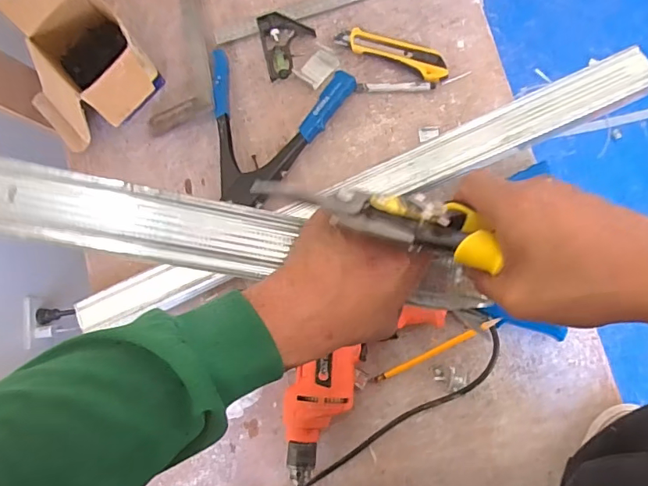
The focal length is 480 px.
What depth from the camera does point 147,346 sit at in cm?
24.4

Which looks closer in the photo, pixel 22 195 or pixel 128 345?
pixel 128 345

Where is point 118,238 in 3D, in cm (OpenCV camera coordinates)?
(-13.5, -0.2, 32.3)

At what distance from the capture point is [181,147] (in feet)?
2.181

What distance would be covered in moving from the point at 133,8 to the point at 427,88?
16.75 inches

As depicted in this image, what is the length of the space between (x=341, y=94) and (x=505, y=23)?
93.5 cm

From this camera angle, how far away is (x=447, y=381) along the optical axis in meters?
0.547

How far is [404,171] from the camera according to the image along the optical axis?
54.9 centimetres

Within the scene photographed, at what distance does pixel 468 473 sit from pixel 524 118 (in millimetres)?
402

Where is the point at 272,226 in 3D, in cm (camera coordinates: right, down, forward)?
(-3.8, -1.1, 35.5)

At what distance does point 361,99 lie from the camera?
63.4cm

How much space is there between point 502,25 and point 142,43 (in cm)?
100.3

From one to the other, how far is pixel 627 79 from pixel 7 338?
51.20 inches

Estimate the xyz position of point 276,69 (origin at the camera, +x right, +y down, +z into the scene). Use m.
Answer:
(-0.060, -0.223, 0.649)

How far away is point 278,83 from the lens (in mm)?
655

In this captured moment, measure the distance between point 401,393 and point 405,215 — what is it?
0.317 m

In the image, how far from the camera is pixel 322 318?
287mm

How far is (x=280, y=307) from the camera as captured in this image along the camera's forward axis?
279 millimetres

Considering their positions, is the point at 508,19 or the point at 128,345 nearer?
the point at 128,345

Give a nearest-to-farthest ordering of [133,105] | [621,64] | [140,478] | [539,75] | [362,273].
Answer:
1. [140,478]
2. [362,273]
3. [621,64]
4. [133,105]
5. [539,75]

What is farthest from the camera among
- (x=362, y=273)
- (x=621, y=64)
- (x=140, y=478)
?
(x=621, y=64)

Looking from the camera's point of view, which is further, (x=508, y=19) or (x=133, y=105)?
(x=508, y=19)

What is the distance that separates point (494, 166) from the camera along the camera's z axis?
1.895 ft
